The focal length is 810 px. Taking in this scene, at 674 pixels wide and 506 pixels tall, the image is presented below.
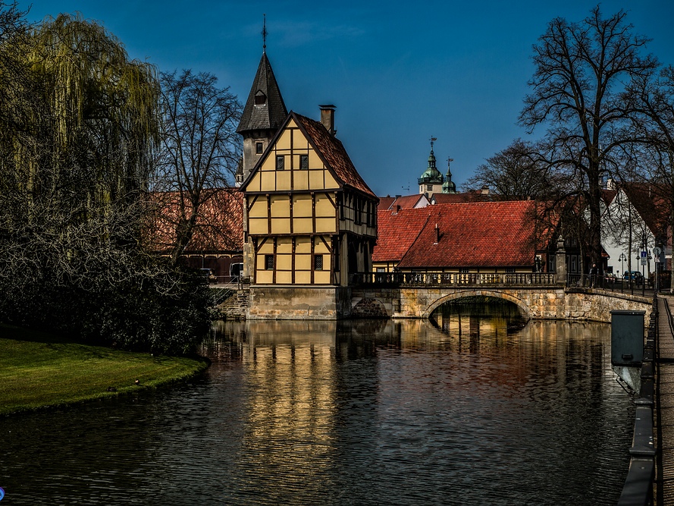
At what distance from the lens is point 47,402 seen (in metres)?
18.1

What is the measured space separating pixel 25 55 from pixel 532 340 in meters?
22.9

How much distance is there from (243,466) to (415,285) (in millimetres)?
35242

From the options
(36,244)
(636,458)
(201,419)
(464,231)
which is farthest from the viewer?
(464,231)

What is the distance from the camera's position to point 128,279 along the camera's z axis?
2393 cm

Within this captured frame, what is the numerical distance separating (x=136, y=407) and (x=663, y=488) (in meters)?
12.7

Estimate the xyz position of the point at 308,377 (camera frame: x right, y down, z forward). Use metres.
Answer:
(-0.86, 3.70, 24.14)

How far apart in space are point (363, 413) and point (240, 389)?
4461mm

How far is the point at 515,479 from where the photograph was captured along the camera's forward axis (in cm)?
1297

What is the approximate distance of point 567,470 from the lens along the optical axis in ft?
43.9

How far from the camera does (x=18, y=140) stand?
22.0 m

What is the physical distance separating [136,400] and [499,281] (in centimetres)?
3123

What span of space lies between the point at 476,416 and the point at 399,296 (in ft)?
101

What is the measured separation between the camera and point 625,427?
54.6 ft

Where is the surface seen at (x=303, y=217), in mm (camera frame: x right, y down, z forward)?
(-1894, -2022, 46082)

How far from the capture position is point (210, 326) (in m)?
27.5

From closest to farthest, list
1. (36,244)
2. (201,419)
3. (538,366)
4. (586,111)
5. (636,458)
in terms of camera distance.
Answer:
(636,458) → (201,419) → (36,244) → (538,366) → (586,111)

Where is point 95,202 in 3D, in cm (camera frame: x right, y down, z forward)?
(-746, -157, 2500)

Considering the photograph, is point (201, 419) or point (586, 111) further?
point (586, 111)

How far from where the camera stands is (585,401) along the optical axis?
1965 centimetres

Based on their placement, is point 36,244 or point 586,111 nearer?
point 36,244

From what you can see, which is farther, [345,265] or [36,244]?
[345,265]

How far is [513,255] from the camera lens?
53.1 m
